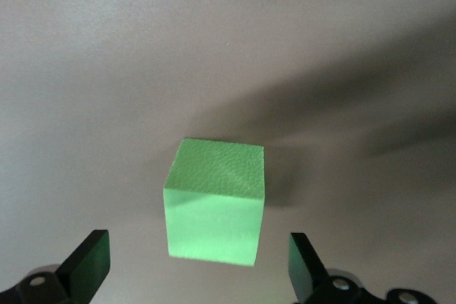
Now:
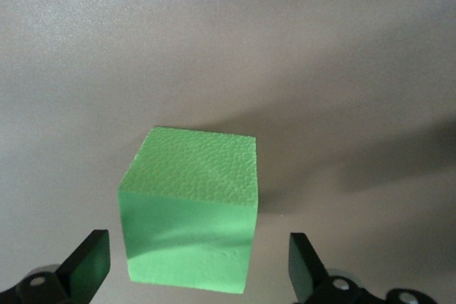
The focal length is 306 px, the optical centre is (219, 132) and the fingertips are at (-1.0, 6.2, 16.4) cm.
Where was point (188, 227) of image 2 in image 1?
[213, 215]
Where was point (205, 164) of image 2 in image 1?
[226, 168]
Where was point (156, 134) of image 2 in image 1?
[186, 144]
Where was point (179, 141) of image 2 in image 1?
[205, 150]
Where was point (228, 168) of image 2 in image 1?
[243, 172]
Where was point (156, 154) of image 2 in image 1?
[188, 161]
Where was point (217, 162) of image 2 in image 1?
[234, 167]
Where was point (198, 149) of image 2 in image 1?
[219, 156]
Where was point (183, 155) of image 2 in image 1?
[209, 161]
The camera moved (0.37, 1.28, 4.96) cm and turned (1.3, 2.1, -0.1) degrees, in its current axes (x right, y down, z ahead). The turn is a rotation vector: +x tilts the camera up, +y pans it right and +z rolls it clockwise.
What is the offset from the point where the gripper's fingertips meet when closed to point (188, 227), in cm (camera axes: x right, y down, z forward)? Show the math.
Same point in image 1: (213, 215)
Lens distortion: small
Without the rotation = (213, 215) rotated by (-1.3, -2.1, 0.1) degrees = (202, 223)
Parallax in x = 202 - 188 = 14 px
Pixels from centre = 202 - 219 = -17 px
Depth = (focal length · move right - pixels from centre · move ahead) / parallax = (306 · 0.37 - (-17) · 4.96) / 14 = (113.22 - (-84.32)) / 14 = 197.54 / 14 = 14.1 cm
Right of the camera = (x - centre x) · depth / focal length = (188 - 219) · 14.1 / 306 = -1.4 cm
Down from the camera = (y - centre y) · depth / focal length = (227 - 132) · 14.1 / 306 = 4.4 cm
From the fingertips = (right, down, depth) - fingertips = (-1.4, 4.4, 14.1) - (-1.0, 6.2, 16.4) = (-0.4, -1.8, -2.3) cm
Between the fingers? no
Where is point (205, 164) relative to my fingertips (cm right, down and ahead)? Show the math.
Same point in image 1: (226, 168)
Lens distortion: small
Without the rotation = (226, 168) rotated by (-1.3, -2.1, 0.1) degrees = (215, 175)
Parallax in y = 175 - 164 = 11 px
Pixels from centre = 175 - 132 = 43 px
Depth = (focal length · move down - pixels from centre · move ahead) / parallax = (306 · 1.28 - 43 · 4.96) / 11 = (391.68 - 213.28) / 11 = 178.4 / 11 = 16.2 cm
Right of the camera = (x - centre x) · depth / focal length = (205 - 219) · 16.2 / 306 = -0.7 cm
Down from the camera = (y - centre y) · depth / focal length = (164 - 132) · 16.2 / 306 = 1.7 cm
From the fingertips = (right, down, depth) - fingertips = (-0.7, 1.7, 16.2) - (-1.0, 6.2, 16.4) = (0.3, -4.5, -0.2) cm
Between the fingers? no
